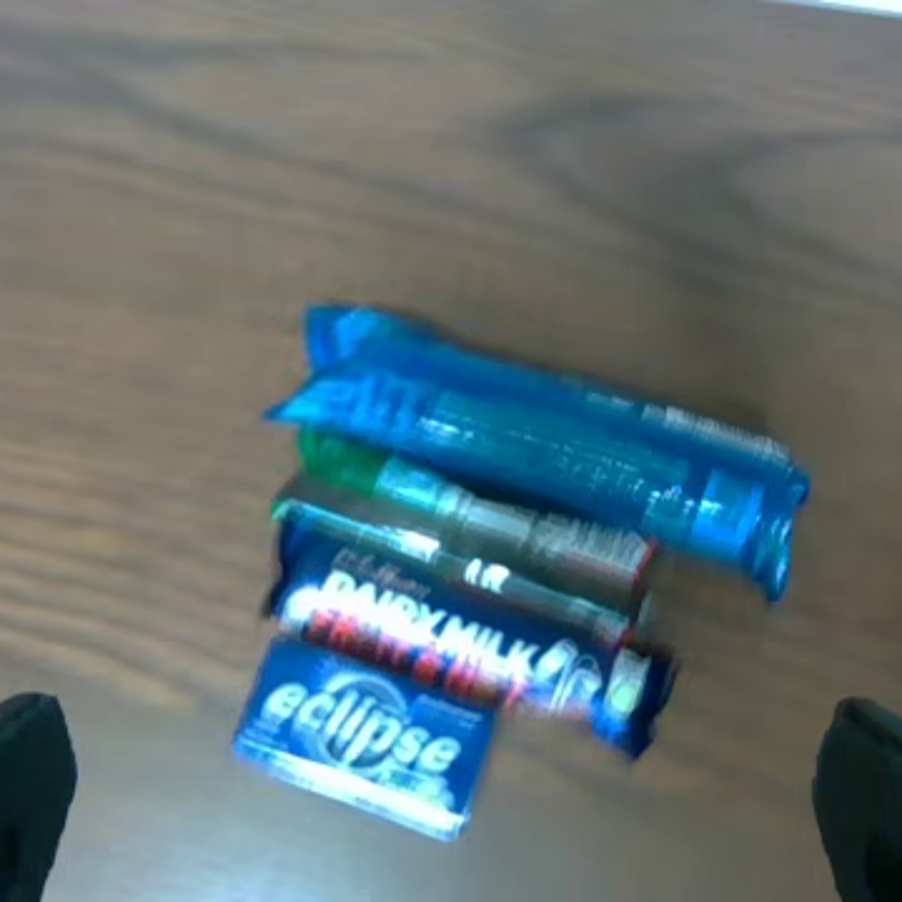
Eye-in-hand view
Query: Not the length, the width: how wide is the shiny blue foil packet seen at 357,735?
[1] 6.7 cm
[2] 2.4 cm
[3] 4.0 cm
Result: 3
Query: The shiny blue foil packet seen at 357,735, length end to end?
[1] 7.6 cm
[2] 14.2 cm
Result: 1
